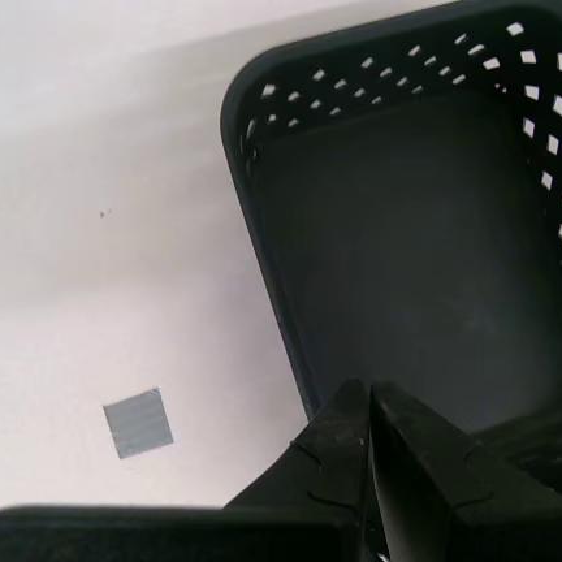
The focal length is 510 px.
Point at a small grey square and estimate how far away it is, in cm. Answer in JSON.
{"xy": [139, 423], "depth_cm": 21.0}
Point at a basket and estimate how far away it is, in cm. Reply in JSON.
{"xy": [463, 247], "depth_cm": 22.3}
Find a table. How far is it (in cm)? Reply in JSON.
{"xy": [22, 195], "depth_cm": 21.0}
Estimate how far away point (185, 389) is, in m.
0.212
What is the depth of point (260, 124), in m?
0.194
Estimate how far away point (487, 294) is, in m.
0.223
